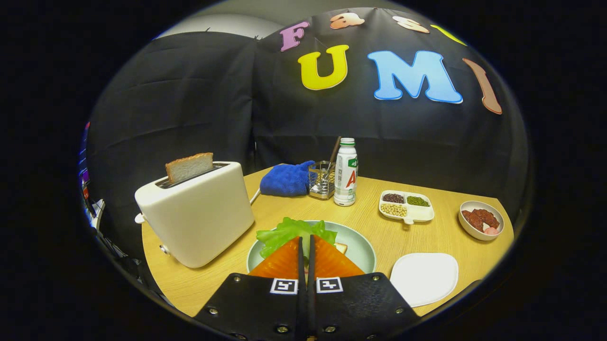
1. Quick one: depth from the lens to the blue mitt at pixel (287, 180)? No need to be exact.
Depth: 19 inches.
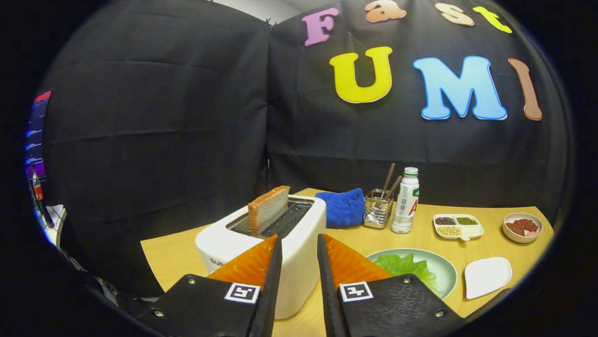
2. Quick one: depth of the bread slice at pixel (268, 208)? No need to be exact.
Depth: 10 inches.
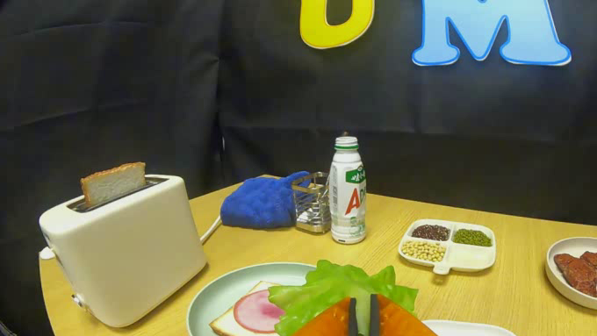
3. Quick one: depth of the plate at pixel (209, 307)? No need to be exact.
Depth: 12 inches.
